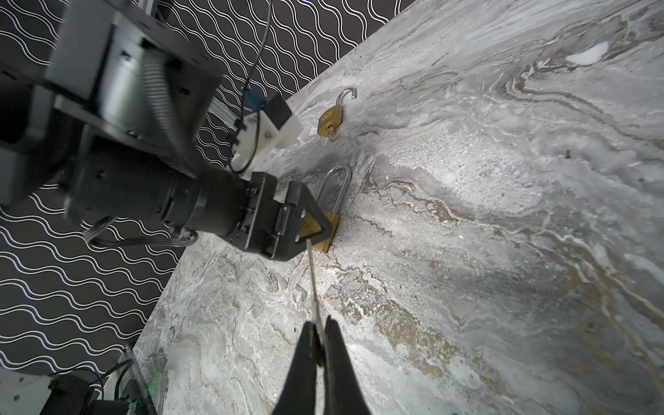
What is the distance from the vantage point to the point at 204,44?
69.4 centimetres

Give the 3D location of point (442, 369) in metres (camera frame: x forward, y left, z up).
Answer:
(0.146, -0.077, -0.100)

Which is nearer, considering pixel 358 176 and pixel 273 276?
pixel 358 176

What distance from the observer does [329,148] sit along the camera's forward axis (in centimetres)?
38.2

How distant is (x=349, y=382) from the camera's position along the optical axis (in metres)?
0.064

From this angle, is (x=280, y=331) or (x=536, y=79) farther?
(x=280, y=331)

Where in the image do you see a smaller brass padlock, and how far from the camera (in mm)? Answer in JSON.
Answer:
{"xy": [330, 122], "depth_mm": 392}

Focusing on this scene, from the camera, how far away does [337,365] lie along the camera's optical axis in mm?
69

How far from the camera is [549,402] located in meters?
0.112

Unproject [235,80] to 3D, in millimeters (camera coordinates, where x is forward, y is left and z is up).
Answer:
(767, 280, 375)

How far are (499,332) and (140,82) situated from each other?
9.40 inches

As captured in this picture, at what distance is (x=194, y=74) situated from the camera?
131 millimetres

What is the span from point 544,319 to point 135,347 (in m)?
0.768

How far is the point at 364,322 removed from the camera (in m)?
0.196

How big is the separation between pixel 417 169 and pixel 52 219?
80.9cm

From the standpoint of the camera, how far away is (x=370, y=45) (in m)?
0.469

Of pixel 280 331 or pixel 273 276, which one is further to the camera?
pixel 273 276

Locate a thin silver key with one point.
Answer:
(313, 284)

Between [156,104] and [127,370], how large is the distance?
1.944ft
